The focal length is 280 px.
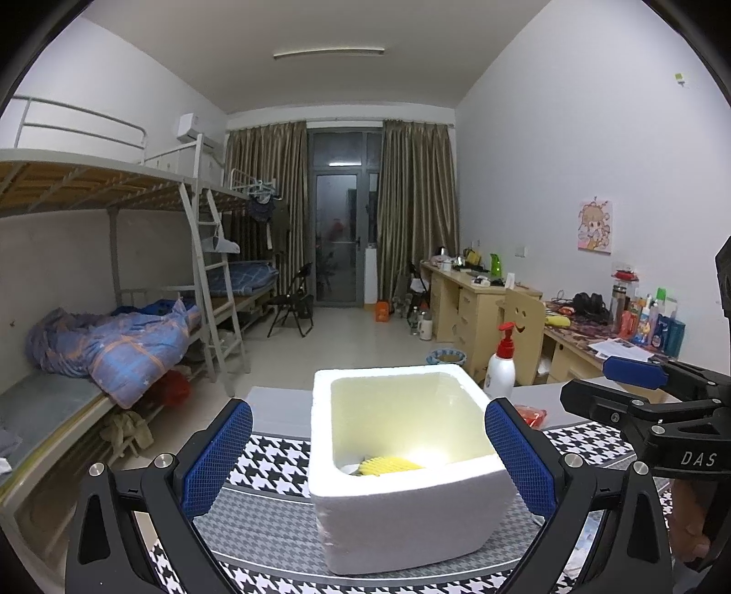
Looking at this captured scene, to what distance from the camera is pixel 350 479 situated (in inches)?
6.56

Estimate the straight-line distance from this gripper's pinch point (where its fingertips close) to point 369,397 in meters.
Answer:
0.195

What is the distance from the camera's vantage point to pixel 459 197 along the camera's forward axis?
3548 millimetres

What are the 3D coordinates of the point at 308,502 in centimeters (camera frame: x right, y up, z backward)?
(-7.7, -23.6, -30.0)

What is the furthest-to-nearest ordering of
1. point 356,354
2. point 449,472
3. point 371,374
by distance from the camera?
point 356,354 → point 371,374 → point 449,472

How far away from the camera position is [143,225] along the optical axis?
1.977 m

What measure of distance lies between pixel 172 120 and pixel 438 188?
358.8cm

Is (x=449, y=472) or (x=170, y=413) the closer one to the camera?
(x=449, y=472)

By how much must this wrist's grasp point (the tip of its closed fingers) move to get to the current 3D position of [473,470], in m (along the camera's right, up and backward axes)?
(0.075, -0.074, -0.039)

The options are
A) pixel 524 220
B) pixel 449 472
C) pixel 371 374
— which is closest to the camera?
pixel 449 472

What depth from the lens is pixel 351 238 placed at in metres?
3.907

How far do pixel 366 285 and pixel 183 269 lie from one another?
97.29 inches

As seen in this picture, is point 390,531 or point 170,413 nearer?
point 390,531

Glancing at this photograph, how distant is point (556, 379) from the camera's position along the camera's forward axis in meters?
0.951

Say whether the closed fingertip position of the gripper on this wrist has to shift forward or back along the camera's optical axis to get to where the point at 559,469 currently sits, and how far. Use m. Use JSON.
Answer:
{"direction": "back", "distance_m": 0.070}

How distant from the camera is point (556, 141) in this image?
1.375 m

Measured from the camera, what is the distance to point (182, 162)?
241.0cm

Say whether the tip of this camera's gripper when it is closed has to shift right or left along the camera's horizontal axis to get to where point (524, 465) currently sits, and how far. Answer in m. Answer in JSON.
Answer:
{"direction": "right", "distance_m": 0.052}

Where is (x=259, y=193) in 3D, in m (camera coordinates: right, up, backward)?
(-1.171, 1.342, -2.650)

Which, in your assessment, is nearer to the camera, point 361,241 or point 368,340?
point 368,340

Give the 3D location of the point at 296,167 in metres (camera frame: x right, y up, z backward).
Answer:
(-0.996, 2.086, -3.427)

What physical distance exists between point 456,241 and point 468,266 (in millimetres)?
952

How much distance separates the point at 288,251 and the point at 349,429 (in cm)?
371.4

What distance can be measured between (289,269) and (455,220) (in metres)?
2.429

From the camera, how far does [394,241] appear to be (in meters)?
3.741

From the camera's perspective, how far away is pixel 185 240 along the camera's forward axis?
276.3 centimetres

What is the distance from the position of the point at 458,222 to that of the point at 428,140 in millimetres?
1284
